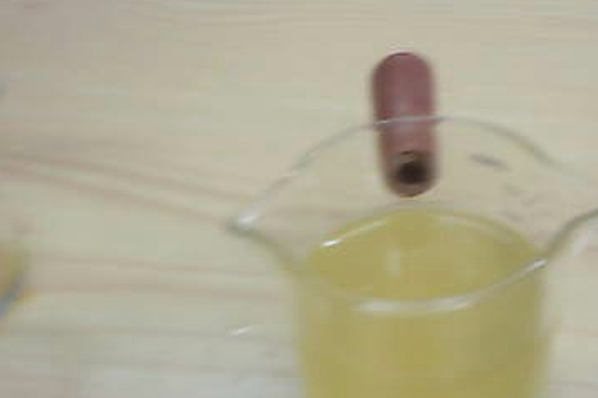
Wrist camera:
Q: Would turning the camera to the left make the reddish-brown handle nub at 403,101 drift toward the edge of the frame?
A: yes
Q: Which way should the camera pan to push the reddish-brown handle nub at 403,101 out of the frame as quickly as possible: left or right?
A: left
